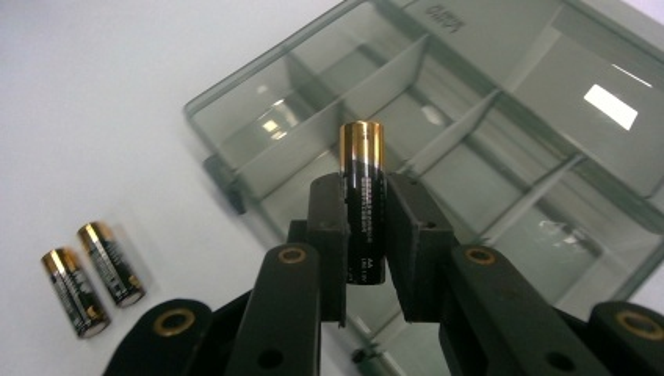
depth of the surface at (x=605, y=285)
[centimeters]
17.1 cm, roughly.
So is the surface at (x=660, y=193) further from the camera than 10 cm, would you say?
Yes
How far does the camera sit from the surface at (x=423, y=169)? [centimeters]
About 18.5 cm from the camera.
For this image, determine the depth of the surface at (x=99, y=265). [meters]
Depth: 0.175 m.
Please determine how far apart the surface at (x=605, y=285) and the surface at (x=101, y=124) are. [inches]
The distance is about 12.0 in.
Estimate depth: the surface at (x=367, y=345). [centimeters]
I'd estimate 13.0 cm.
